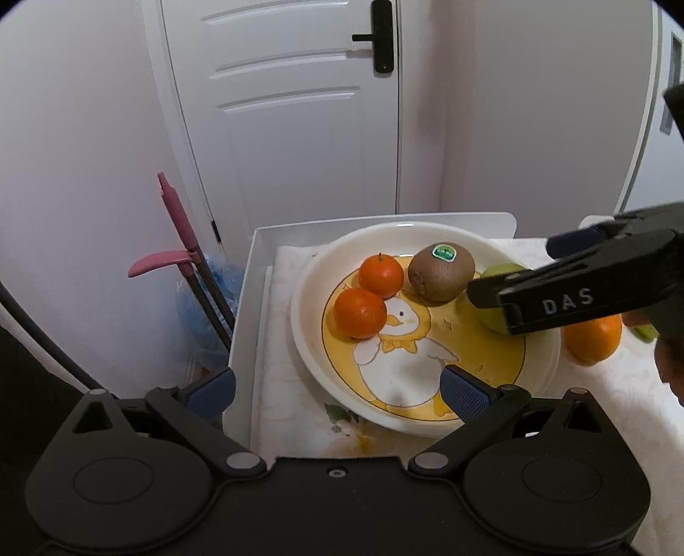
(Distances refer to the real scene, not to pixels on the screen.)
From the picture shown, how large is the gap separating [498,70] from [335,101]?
551 mm

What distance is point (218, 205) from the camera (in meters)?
1.192

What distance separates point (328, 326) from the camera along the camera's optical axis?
241 mm

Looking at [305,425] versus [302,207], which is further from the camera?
[302,207]

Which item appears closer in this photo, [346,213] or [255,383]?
[255,383]

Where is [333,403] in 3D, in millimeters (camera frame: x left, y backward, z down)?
(4, -200, 70)

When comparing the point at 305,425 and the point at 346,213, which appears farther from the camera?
the point at 346,213

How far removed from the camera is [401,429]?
158 millimetres

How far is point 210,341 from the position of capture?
2.630 ft

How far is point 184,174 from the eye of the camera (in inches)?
41.57

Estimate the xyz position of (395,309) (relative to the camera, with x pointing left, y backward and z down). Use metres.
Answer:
(-0.045, -0.254, 0.011)

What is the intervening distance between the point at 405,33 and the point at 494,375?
108.1 cm

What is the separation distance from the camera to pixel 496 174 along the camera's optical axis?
0.784 meters

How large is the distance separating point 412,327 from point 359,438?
0.096 metres

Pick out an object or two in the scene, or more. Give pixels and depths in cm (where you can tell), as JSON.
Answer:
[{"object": "apple", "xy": [504, 269]}, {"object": "white tray", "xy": [257, 265], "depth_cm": 26.5}]

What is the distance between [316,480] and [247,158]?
1.192 metres

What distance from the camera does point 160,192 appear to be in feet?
2.964

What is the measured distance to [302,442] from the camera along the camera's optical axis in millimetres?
181
